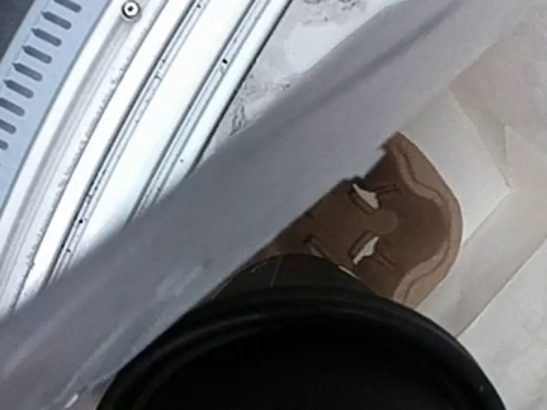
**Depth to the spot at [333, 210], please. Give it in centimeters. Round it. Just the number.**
32

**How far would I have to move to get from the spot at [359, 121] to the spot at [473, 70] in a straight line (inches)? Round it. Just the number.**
4

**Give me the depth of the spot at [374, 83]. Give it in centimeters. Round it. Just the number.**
31

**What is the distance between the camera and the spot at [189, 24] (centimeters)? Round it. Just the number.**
28

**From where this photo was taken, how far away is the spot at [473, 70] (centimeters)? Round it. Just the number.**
32

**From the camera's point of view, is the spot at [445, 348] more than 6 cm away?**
yes

